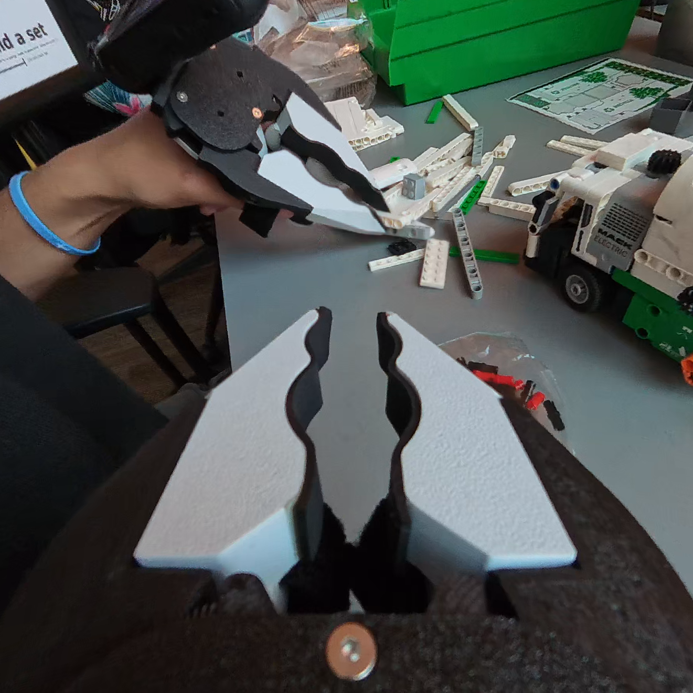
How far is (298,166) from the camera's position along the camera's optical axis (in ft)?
0.907

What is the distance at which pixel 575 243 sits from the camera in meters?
0.230

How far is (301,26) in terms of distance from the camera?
0.449 meters

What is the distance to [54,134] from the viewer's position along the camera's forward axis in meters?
0.758

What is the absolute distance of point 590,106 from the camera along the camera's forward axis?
1.372ft

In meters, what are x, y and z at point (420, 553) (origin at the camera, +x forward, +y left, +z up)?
(0.070, -0.013, -0.035)

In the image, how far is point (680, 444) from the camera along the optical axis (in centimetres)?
19.2

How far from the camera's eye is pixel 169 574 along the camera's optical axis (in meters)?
0.061

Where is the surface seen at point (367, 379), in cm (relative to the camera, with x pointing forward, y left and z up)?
(24.9, -1.3, -2.0)

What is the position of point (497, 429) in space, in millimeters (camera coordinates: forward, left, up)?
(85, -31, -17)

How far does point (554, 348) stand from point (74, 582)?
242 millimetres

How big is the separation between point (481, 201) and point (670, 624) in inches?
13.05

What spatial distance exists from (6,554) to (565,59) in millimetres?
650

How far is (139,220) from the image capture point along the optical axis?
1.061 m

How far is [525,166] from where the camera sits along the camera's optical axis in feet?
1.213
